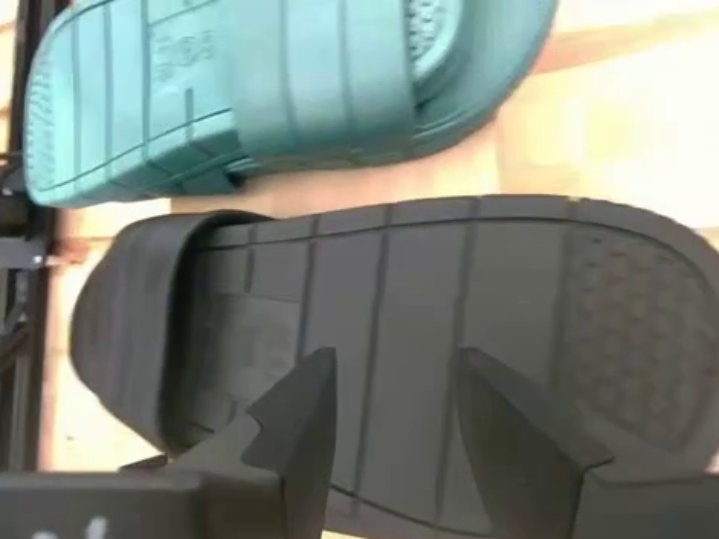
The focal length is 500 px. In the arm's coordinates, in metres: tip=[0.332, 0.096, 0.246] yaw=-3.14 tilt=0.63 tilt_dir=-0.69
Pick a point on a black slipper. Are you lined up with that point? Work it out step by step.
Black slipper: pixel (405, 319)
Spot straight below the gripper: (470, 342)
Gap right in the picture ≈ -0.021 m
Gap up in the picture ≈ 0.006 m
Picture right, in the arm's axes = (cos(yaw), sin(yaw)) = (cos(-3.14), sin(-3.14)) = (-1.000, -0.002)
Picture up, in the arm's axes = (-sin(yaw), cos(yaw)) = (0.002, -1.000)
Move = gap right * picture right + gap up * picture up = -0.021 * (-1.000, -0.002) + 0.006 * (0.002, -1.000) = (0.021, -0.006) m
New position = tip + move = (0.332, 0.096) + (0.021, -0.006) = (0.353, 0.090) m
Length of the move = sqrt(0.021^2 + (-0.006)^2) = 0.022 m
Lined up (within 0.02 m)? 0.022 >= 0.02, so no
